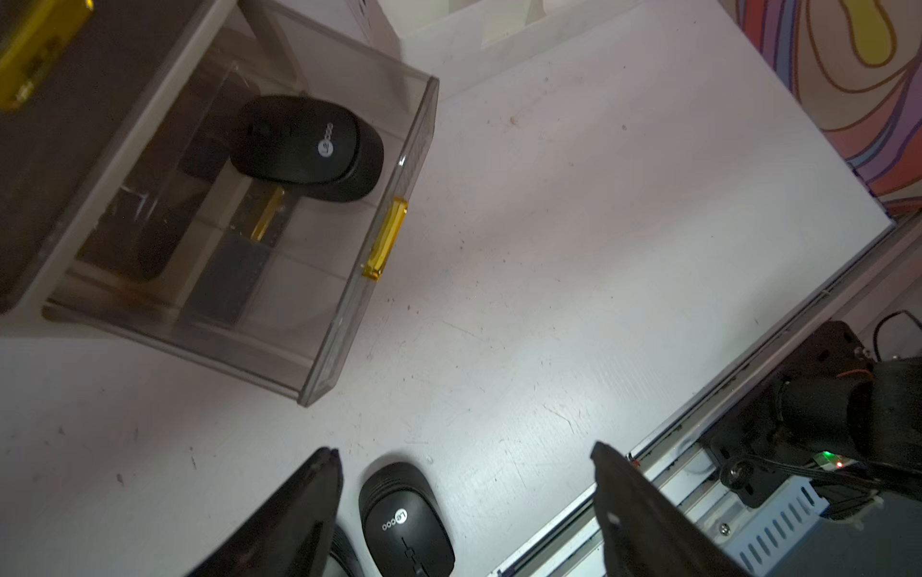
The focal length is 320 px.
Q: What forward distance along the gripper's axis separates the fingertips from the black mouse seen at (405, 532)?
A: 84 millimeters.
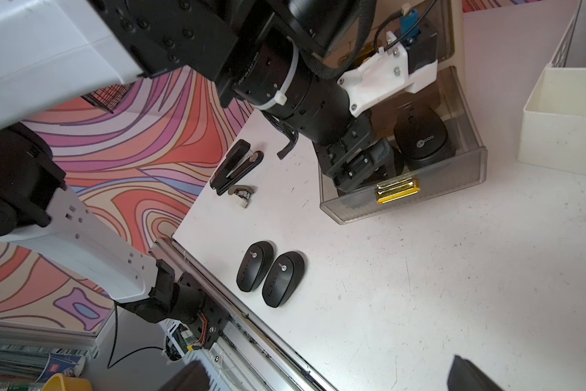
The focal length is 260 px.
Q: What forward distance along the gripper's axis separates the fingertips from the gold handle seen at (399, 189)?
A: 248 millimeters.
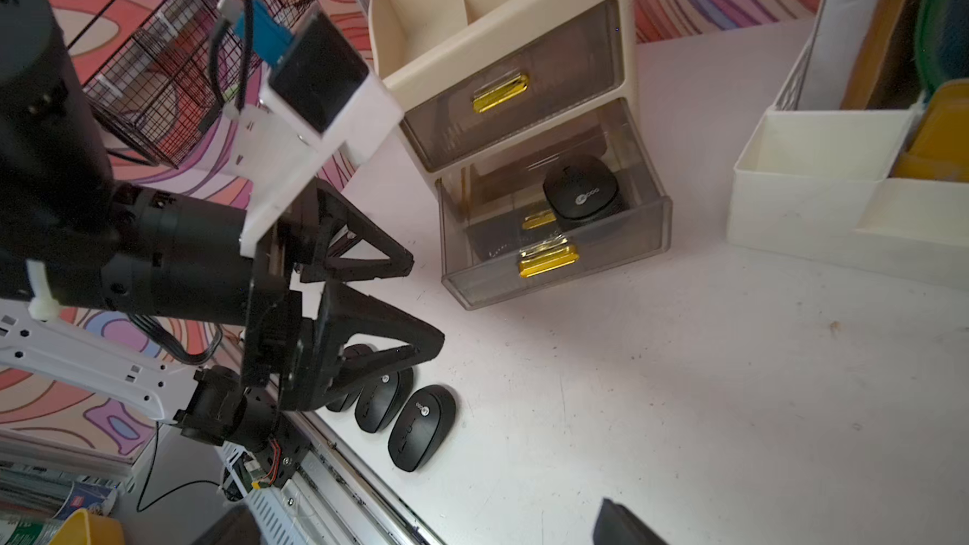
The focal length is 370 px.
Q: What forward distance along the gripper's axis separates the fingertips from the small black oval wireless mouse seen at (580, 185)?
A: 308 millimeters.
